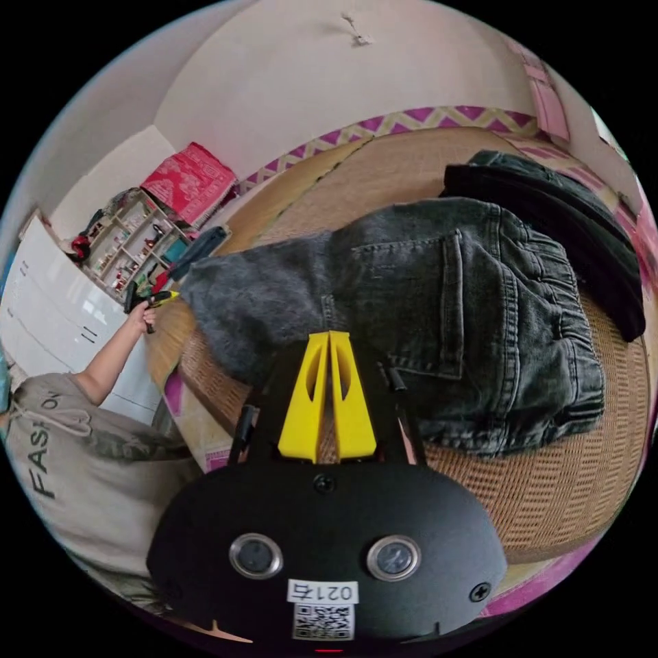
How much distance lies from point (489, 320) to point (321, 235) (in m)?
0.323

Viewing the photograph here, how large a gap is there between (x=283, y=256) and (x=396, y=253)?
262 mm

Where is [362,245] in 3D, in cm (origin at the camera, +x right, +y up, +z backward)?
(4.5, 12.5, -26.0)

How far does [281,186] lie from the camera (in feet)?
3.388

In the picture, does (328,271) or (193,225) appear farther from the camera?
(193,225)

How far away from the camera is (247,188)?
202.8 centimetres

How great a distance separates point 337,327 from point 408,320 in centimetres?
9.0

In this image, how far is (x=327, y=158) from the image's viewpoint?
3.388 feet

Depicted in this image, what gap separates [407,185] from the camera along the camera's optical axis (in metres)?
0.401

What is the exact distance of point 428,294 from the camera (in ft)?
0.600

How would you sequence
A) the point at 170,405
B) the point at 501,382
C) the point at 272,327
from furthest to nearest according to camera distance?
the point at 170,405, the point at 272,327, the point at 501,382

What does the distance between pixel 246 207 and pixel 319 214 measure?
3.326 feet

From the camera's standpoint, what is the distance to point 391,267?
0.225 meters

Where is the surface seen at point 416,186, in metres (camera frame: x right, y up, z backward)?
(0.216, 0.373, -0.382)

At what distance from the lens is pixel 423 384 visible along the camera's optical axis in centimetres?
15.7

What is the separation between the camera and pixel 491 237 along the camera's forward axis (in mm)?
166

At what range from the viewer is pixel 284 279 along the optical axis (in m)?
0.345

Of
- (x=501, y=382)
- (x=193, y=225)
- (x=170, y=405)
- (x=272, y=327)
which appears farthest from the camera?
(x=193, y=225)

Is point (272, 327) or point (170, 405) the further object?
point (170, 405)

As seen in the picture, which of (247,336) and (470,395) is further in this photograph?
(247,336)

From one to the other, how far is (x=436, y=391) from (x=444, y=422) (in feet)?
0.090

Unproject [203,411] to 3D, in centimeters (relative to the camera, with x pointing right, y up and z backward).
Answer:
(-24.5, -15.0, -30.6)

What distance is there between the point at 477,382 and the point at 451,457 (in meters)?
0.077
